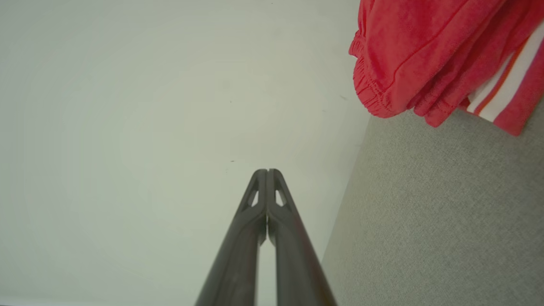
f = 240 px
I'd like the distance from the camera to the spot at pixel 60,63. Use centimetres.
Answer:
45.0 cm.
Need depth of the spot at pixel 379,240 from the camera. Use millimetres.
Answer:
Maybe 284 mm.
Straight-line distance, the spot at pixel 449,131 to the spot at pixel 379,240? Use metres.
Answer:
Roughly 0.162 m in a straight line.
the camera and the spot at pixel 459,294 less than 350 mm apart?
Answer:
yes
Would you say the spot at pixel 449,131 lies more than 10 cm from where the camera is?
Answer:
yes
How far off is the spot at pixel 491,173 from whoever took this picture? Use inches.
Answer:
Somewhere near 5.6 in.
